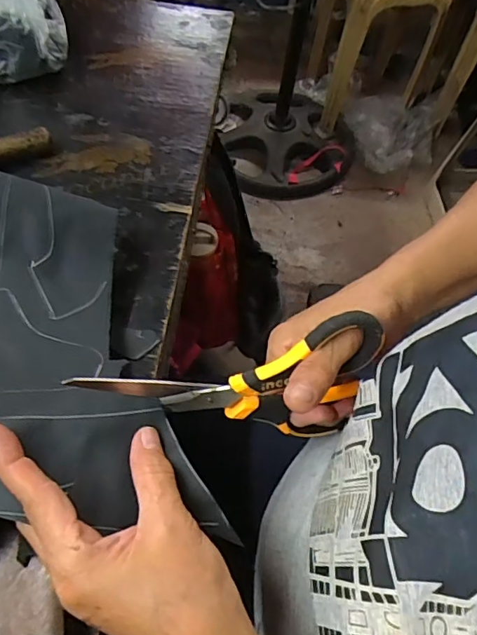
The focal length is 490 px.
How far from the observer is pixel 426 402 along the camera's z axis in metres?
0.233

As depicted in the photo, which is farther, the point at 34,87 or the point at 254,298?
the point at 254,298

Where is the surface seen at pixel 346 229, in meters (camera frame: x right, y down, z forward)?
(0.295, -0.246, 1.399)

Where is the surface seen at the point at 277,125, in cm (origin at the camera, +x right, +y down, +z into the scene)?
(11.4, -58.4, 150.5)

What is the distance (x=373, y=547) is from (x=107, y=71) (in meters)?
0.512

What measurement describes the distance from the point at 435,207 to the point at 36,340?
4.629 feet

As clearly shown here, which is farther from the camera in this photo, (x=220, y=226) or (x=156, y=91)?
(x=220, y=226)

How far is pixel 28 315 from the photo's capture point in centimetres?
32.2

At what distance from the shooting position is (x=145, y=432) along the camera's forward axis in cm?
27.4

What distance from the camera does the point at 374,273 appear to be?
0.331 m

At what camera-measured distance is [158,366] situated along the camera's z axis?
342mm

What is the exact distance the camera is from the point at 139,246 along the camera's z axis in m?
0.392

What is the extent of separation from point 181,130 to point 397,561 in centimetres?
40.4

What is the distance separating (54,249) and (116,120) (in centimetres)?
20.0

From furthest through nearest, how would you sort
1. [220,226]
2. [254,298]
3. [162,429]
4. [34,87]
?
1. [254,298]
2. [220,226]
3. [34,87]
4. [162,429]

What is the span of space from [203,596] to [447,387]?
14.2 centimetres

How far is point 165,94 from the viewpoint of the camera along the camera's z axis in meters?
0.502

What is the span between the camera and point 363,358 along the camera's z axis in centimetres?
30.4

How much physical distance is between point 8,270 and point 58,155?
0.521ft

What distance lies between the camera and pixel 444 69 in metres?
1.539

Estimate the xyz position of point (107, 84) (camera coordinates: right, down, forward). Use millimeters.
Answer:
(-137, -244, 502)

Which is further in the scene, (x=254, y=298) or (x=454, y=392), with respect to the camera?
(x=254, y=298)

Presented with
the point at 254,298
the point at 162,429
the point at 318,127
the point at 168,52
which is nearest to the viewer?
the point at 162,429
